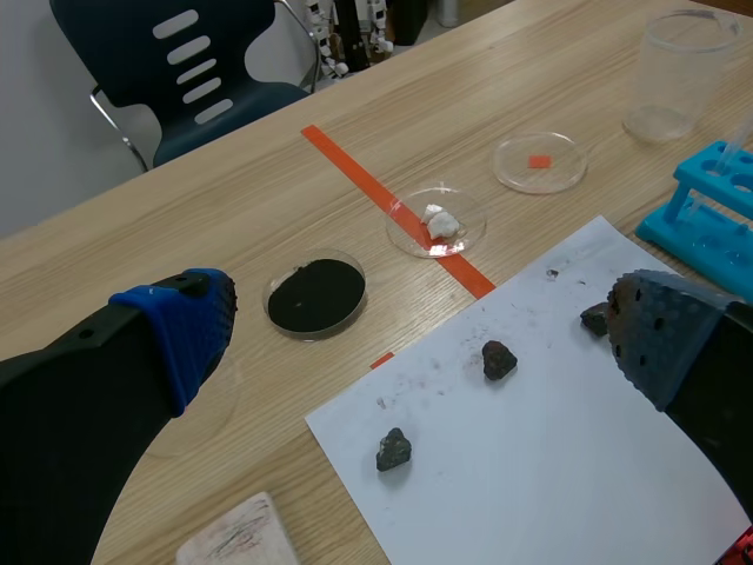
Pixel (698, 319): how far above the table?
Around 23.3 centimeters.
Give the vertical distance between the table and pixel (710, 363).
Around 22.9 centimeters.
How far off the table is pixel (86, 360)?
Around 25.2 centimeters.
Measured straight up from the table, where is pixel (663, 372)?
Around 21.9 centimeters.
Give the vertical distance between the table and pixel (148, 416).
Around 23.3 centimeters.
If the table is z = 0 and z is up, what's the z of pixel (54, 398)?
Around 25.4 centimeters.
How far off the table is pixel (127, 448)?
Around 23.4 centimeters.
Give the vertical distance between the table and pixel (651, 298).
Around 22.6 centimeters.
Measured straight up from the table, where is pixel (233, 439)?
Around 0.0 centimeters.
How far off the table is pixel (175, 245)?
Around 0.0 centimeters.
